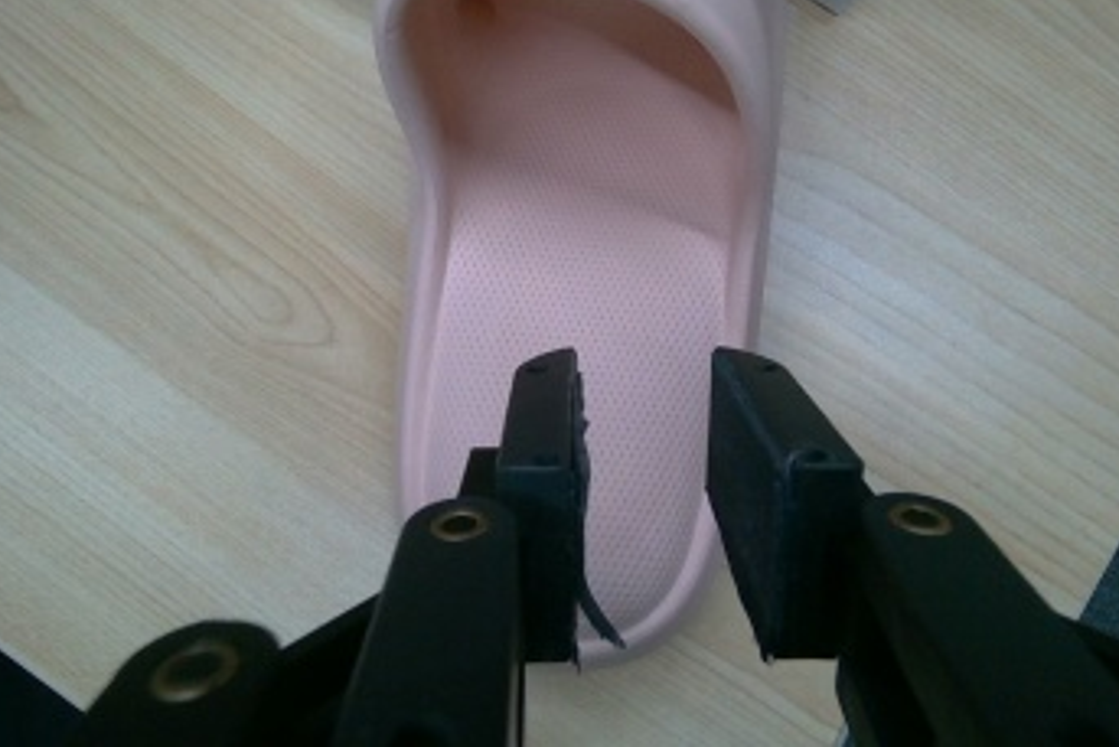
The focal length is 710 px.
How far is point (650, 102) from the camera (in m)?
0.18
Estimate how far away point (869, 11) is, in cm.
22.0
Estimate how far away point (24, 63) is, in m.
0.21
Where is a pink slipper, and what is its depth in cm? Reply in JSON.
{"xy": [579, 73], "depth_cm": 18.4}
